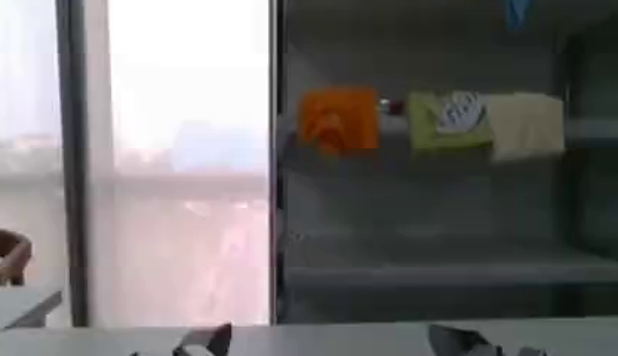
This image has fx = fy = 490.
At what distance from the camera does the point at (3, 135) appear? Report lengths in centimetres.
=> Roughly 168.7 centimetres.
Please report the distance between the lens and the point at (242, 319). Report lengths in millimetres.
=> Maybe 1713 millimetres.
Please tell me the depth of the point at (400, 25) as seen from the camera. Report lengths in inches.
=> Roughly 59.0 inches.
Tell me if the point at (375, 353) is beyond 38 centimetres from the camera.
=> yep
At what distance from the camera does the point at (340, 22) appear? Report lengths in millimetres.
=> It's about 1478 millimetres away.
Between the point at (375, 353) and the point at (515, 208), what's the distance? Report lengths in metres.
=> roughly 1.209 metres
